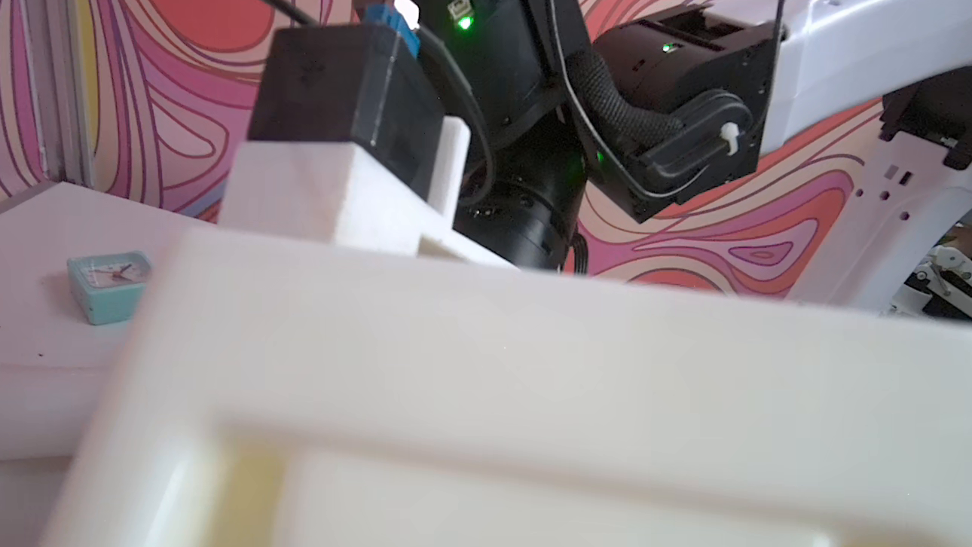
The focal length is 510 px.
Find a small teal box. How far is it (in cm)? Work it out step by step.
Location: (108, 280)
Opposite edges: (107, 254), (115, 322)
Span in pixels = sqrt((115 - 107)^2 + (322 - 254)^2) = 68 px
Real span ≈ 6.3 cm
Distance = focal length * real span / span in pixels = 510 * 6.3 / 68 = 47.2 cm
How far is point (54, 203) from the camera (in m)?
0.553
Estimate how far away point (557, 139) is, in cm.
22.8
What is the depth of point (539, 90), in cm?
20.6
